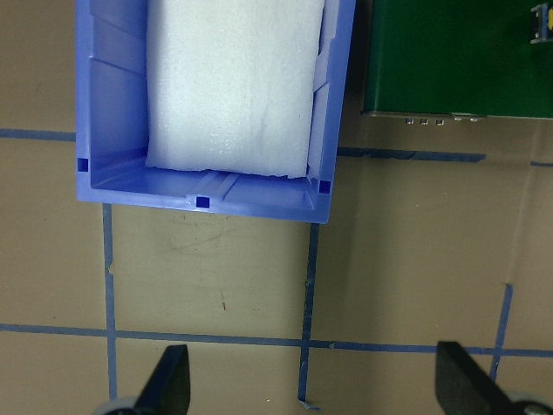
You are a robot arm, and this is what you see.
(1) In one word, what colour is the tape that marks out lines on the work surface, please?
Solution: Blue
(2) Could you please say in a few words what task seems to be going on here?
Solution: Possibly picking from or packing a bin
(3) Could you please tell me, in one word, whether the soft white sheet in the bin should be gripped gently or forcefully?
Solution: Gently
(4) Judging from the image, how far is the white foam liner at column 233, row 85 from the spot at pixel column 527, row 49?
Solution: 270 mm
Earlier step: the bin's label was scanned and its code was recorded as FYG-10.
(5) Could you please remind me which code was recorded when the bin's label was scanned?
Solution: The code was FYG-10
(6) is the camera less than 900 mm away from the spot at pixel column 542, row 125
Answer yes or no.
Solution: yes
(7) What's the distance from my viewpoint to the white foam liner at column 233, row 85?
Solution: 402 mm
